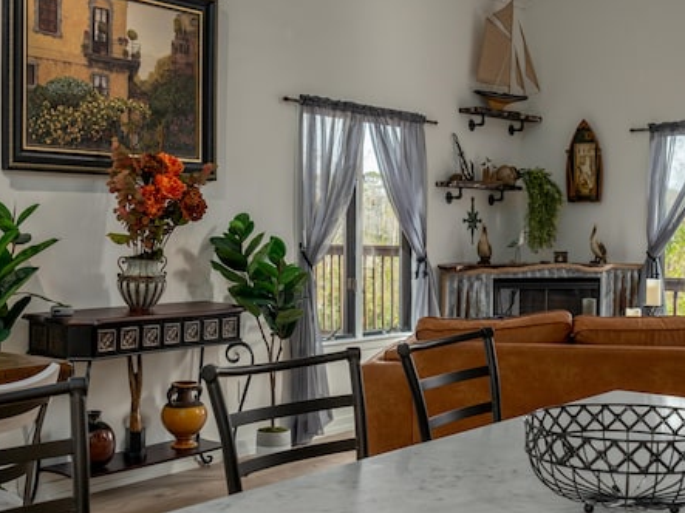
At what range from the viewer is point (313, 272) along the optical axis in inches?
242

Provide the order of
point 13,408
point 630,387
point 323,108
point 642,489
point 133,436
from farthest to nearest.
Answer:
point 323,108 > point 133,436 > point 630,387 > point 13,408 > point 642,489

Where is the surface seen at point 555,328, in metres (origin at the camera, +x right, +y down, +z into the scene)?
(0.91, 0.31, 3.94)

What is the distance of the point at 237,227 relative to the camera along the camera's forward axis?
545 cm

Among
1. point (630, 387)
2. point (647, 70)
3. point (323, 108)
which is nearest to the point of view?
point (630, 387)

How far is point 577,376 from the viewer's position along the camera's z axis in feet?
12.4

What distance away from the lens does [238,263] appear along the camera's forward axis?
546cm

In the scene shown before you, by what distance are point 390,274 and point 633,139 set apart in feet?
8.03

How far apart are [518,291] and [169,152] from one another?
329 cm

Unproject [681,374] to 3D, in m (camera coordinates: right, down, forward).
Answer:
(1.36, 0.47, 3.67)

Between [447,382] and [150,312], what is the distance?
2.66 m

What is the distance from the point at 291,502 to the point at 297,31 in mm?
4870

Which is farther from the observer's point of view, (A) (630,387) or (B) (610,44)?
(B) (610,44)

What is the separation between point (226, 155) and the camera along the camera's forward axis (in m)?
5.67

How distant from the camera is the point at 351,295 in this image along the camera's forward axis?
6605 mm

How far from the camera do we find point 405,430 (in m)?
3.96

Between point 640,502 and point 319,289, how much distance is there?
4.94 meters

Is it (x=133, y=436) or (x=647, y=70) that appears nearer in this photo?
(x=133, y=436)

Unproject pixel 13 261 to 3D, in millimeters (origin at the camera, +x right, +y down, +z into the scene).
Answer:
(-1500, 24, 4363)

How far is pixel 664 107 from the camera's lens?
24.5 ft

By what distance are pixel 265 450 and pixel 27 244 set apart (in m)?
1.82

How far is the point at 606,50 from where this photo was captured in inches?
306

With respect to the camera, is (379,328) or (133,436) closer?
(133,436)
